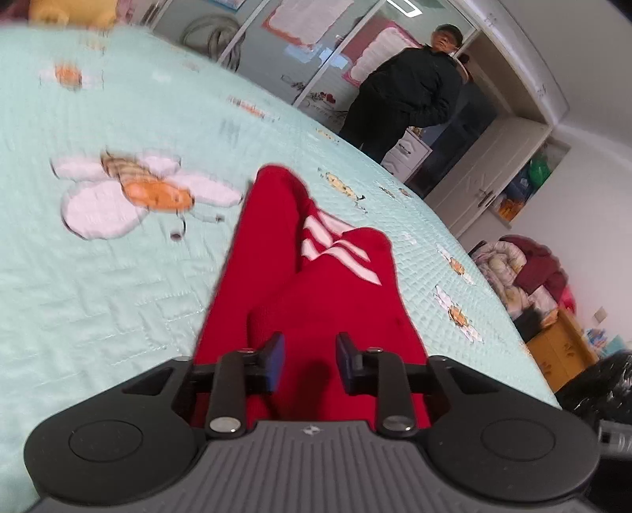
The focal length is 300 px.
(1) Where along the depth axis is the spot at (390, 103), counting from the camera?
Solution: 1.42 meters.
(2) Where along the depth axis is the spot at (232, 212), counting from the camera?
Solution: 0.30 meters.
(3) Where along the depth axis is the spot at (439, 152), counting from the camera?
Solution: 4.15 meters.
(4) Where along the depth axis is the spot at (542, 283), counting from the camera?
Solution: 1.25 meters.
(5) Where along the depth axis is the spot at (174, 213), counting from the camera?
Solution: 0.24 meters.
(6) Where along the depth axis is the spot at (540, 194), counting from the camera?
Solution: 2.01 meters.
